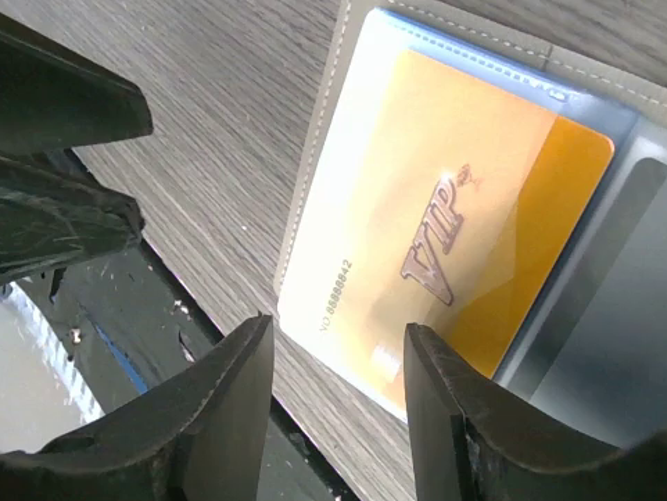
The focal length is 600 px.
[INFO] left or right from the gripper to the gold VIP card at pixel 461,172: right
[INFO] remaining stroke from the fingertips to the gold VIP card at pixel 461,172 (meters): 0.023
